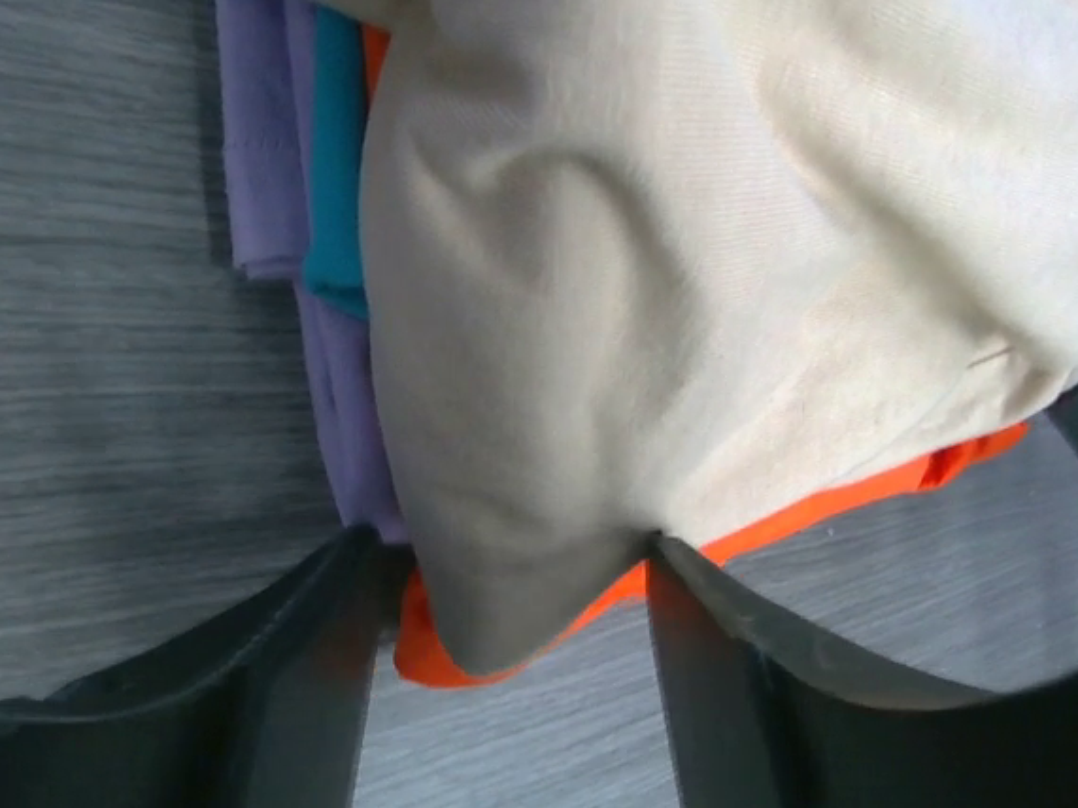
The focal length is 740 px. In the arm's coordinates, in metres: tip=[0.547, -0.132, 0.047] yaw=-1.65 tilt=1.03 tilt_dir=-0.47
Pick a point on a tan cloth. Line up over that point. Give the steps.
Tan cloth: at (714, 259)
Going straight down, the gripper lands at: (513, 547)
Gap right in the image ≈ -0.002 m
Gap up in the image ≈ 0.044 m
Image right, in the arm's axes = (cos(yaw), sin(yaw)) = (cos(-1.65), sin(-1.65)) = (-0.079, -0.997)
Image up, in the arm's axes = (-sin(yaw), cos(yaw)) = (0.997, -0.079)
Move = gap right * image right + gap up * image up = -0.002 * (-0.079, -0.997) + 0.044 * (0.997, -0.079) = (0.044, -0.001) m
Target = tip + move = (0.547, -0.132) + (0.044, -0.001) = (0.591, -0.133) m
Distance to move = sqrt(0.044^2 + (-0.001)^2) = 0.044 m
Already lined up (within 0.02 m)? 0.044 >= 0.02, so no
